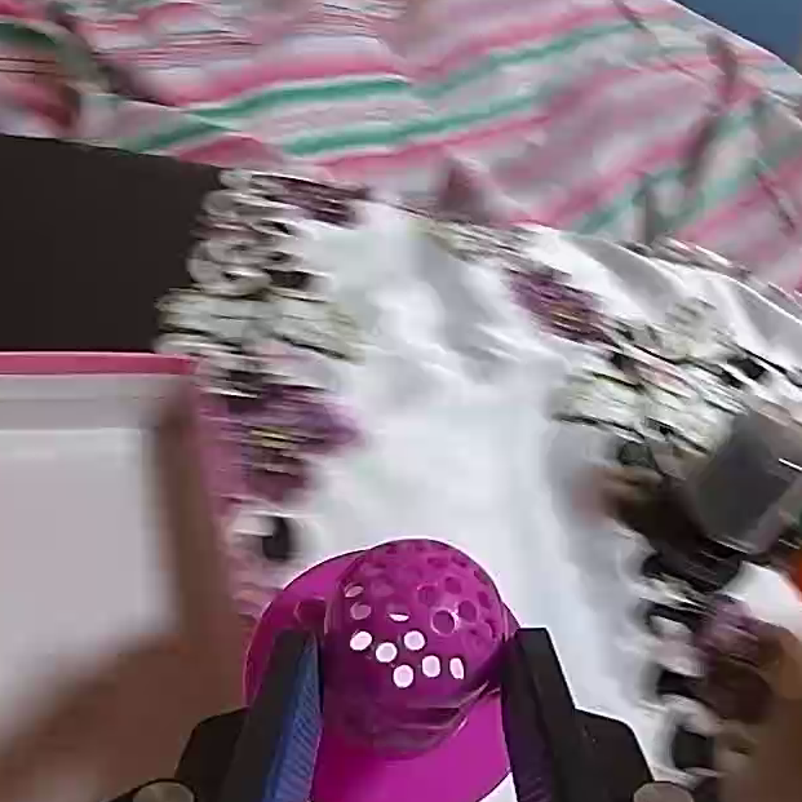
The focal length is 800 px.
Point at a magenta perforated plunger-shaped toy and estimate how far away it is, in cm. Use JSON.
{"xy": [416, 630], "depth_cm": 12.0}
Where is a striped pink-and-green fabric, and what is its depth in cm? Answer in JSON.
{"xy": [531, 83], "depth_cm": 65.5}
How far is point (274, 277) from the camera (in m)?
0.344
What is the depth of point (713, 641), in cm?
27.3
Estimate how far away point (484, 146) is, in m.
0.636
